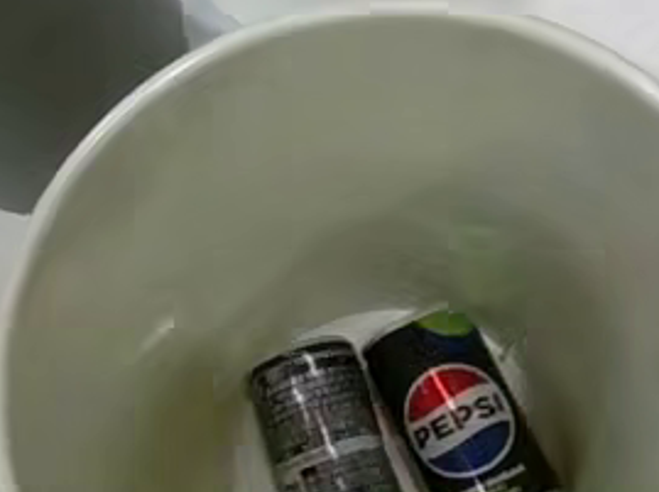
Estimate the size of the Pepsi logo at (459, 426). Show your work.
Real span ≈ 4.7 cm
Edges: (459, 365), (459, 476)
Apparent span = 476 - 365 = 111 px
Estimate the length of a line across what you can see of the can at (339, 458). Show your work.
Real span ≈ 4.7 cm
Edges: (275, 480), (382, 444)
Apparent span = √((382 - 275)² + (480 - 444)²) = 113 px
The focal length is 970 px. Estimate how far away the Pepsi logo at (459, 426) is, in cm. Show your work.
Distance from the camera = focal length · real span / apparent span = 970 · 4.7 / 111 = 41.1 cm
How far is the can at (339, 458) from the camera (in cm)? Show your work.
Distance from the camera = focal length · real span / apparent span = 970 · 4.7 / 113 = 40.3 cm
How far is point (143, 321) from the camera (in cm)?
35.2
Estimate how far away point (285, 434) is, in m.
0.404
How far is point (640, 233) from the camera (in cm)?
31.5
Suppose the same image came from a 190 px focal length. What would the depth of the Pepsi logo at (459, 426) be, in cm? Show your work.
Distance from the camera = focal length · real span / apparent span = 190 · 4.7 / 111 = 8.0 cm
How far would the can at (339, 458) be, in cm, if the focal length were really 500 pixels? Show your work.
Distance from the camera = focal length · real span / apparent span = 500 · 4.7 / 113 = 20.8 cm
